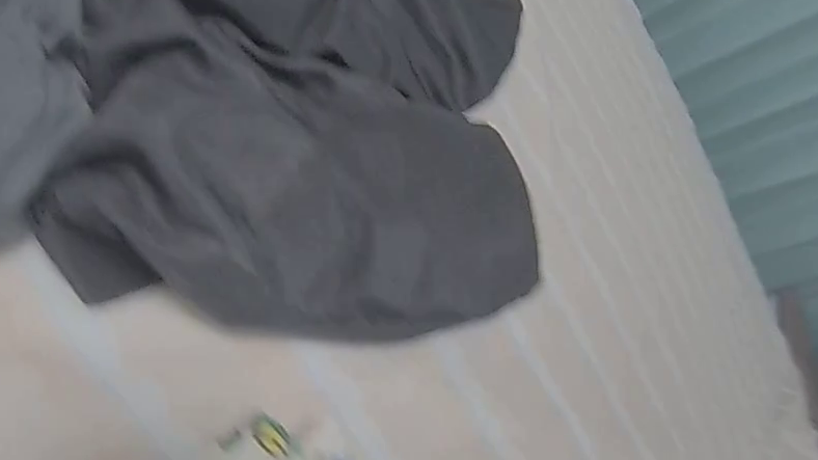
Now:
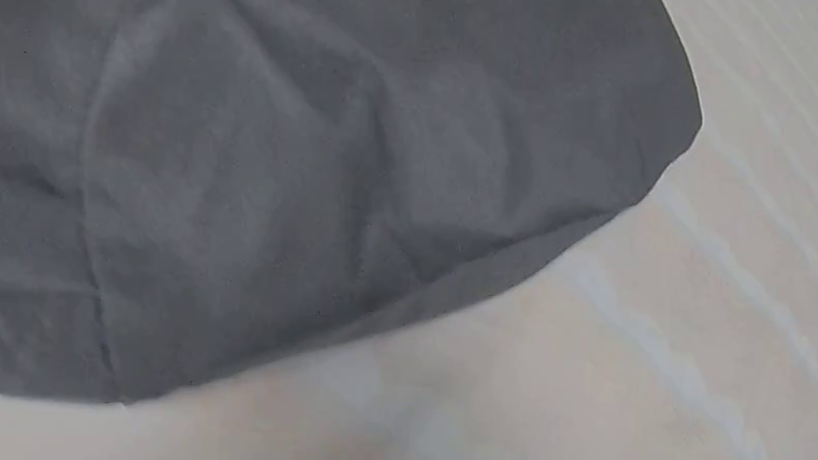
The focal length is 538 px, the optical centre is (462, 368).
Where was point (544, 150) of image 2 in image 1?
[440, 277]
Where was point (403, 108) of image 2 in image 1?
[378, 238]
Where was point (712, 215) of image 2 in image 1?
[538, 342]
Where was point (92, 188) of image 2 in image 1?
[266, 236]
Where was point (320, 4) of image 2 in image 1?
[358, 178]
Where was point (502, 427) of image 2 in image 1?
[381, 412]
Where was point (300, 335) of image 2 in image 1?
[309, 325]
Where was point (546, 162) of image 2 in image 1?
[439, 283]
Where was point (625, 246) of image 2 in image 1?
[474, 343]
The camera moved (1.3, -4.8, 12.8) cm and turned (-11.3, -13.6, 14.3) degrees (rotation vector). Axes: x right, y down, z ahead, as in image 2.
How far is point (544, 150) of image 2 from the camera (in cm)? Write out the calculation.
Same point in image 1: (440, 277)
Lens distortion: too large to triangulate
Depth ~ 15.3 cm
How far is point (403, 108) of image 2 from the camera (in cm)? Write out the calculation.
Same point in image 1: (378, 238)
Lens distortion: too large to triangulate
Depth ~ 12.5 cm
